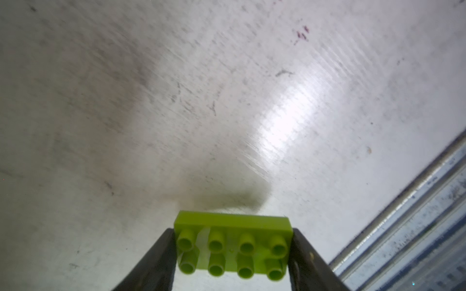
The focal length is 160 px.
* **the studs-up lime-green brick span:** 0.055 metres
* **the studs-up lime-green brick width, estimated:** 0.032 metres
